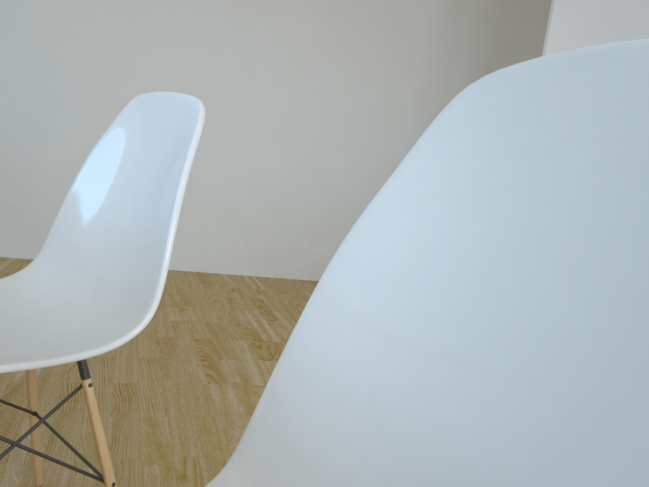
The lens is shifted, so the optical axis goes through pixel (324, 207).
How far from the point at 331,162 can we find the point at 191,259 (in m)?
1.11

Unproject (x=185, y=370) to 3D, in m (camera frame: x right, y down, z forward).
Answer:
(-0.50, 0.58, 2.01)

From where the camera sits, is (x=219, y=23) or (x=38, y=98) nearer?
(x=38, y=98)

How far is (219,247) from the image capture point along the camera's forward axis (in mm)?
3585

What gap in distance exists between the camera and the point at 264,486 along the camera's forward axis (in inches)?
18.1

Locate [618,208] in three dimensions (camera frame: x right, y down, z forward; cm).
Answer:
(14, 0, 27)

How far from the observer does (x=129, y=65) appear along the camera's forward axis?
3.27m

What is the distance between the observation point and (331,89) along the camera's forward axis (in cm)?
370

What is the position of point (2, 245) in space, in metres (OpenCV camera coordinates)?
(-1.82, 0.21, 3.17)

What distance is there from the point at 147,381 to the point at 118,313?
1.00 m

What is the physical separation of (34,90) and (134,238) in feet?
8.30

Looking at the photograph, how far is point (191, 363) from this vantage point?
208 centimetres

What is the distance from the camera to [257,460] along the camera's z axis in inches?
18.9

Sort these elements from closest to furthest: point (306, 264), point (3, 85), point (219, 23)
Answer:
point (3, 85) → point (219, 23) → point (306, 264)

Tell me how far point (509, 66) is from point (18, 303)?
1.02 m

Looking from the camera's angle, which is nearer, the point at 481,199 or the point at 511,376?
the point at 511,376

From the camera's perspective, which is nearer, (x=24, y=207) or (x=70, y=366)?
(x=70, y=366)

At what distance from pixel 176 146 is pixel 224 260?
8.63 ft

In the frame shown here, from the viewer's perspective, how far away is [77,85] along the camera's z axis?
10.5ft

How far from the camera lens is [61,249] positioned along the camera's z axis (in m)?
1.15

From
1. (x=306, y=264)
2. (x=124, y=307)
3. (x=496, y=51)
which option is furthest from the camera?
(x=496, y=51)

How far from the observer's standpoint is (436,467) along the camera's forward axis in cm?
32

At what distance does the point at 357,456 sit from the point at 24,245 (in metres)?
3.31
